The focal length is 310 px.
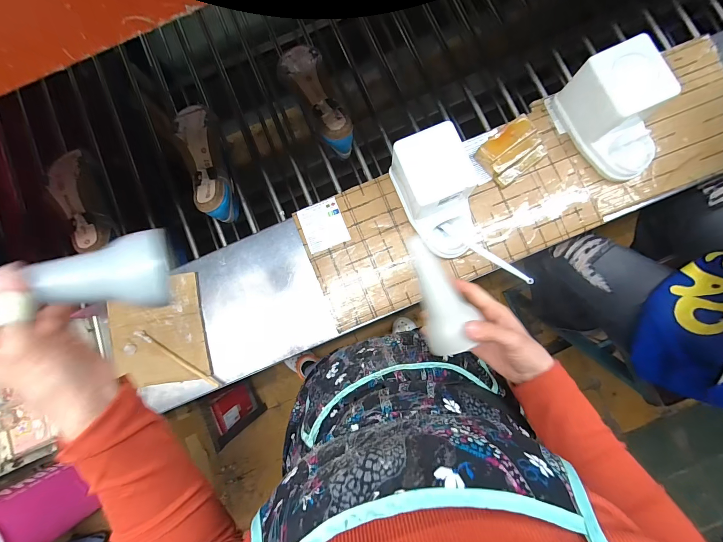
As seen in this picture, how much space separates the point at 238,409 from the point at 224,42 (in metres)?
1.26

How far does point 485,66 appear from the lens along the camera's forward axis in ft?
3.28

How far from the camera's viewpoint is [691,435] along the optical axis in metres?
1.25

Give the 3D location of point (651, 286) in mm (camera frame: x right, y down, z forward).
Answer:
(580, 32, 617)

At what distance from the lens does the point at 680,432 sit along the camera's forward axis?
124.1cm

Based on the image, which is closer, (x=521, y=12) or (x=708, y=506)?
(x=521, y=12)

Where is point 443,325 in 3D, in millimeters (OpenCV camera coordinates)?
(90, 60, 340)

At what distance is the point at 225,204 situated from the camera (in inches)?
23.43

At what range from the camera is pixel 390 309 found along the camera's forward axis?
54.3 centimetres

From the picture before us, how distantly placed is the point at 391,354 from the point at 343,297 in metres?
0.18

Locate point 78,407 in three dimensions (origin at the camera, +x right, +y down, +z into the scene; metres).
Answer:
(-0.214, 0.103, 0.233)

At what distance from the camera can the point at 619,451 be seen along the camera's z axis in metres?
0.31

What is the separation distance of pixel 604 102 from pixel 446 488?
1.909ft

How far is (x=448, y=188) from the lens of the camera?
1.508 feet

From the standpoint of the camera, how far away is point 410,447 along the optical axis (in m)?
0.19

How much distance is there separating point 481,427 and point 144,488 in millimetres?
283

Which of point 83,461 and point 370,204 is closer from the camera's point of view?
point 83,461

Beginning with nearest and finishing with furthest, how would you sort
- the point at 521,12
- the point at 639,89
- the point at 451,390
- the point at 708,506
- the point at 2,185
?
the point at 451,390
the point at 639,89
the point at 2,185
the point at 521,12
the point at 708,506

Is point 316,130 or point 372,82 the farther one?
point 372,82

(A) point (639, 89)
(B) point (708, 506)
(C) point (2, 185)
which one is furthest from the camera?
(B) point (708, 506)

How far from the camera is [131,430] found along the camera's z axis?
0.26 m

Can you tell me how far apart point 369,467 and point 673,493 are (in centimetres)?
173.6

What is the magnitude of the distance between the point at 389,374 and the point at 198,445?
76.0cm
